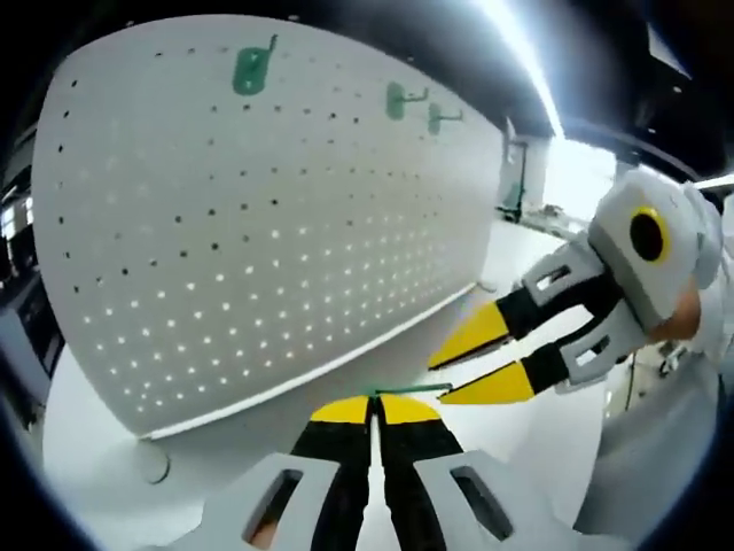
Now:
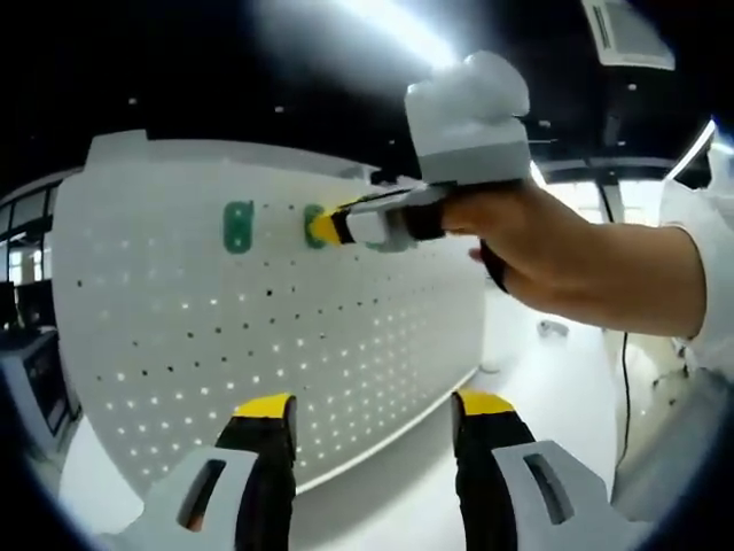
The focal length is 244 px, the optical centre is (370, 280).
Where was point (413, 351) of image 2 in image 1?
[420, 242]
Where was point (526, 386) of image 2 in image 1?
hidden
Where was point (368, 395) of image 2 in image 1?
[369, 280]
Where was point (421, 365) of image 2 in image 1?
[425, 260]
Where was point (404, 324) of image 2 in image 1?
[415, 208]
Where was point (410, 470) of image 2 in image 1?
[403, 374]
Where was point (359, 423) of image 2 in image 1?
[355, 311]
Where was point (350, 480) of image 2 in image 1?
[339, 380]
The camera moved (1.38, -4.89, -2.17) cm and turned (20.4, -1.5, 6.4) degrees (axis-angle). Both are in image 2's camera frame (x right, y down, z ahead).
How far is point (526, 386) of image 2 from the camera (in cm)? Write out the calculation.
Same point in image 1: hidden, so can't triangulate
Estimated depth: about 41.2 cm
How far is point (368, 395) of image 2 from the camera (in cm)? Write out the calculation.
Same point in image 1: (369, 280)
Lens distortion: too large to triangulate
Estimated depth: about 29.1 cm
